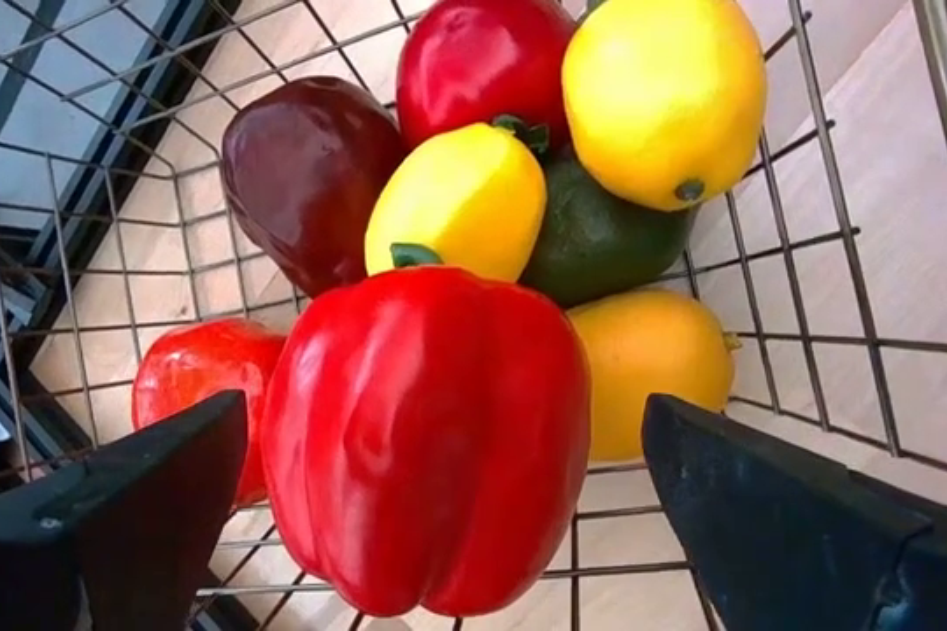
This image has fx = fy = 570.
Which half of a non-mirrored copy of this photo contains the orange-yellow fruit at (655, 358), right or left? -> Right.
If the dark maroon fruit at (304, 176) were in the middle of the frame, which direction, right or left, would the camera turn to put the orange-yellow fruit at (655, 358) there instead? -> Right.
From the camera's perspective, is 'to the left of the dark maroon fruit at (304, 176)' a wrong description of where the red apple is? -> Yes.
